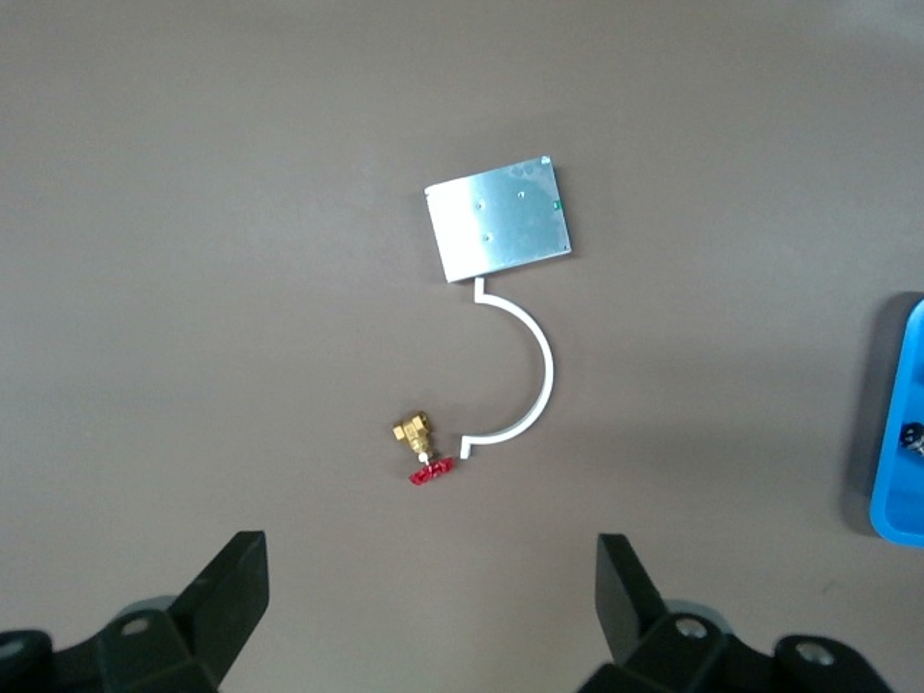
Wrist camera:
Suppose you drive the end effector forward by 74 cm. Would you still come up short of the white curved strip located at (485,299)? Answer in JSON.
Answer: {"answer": false}
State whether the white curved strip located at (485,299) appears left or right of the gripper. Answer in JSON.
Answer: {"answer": "right"}
